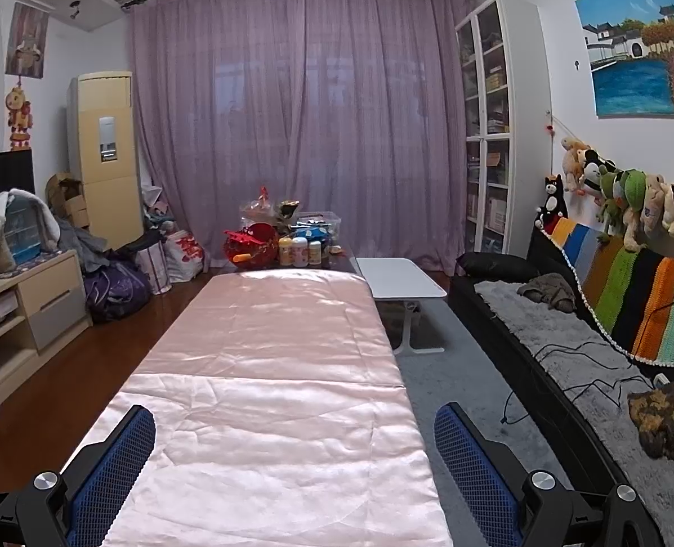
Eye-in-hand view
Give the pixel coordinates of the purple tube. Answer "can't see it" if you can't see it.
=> can't see it
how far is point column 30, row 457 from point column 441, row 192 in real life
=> 2.85 metres
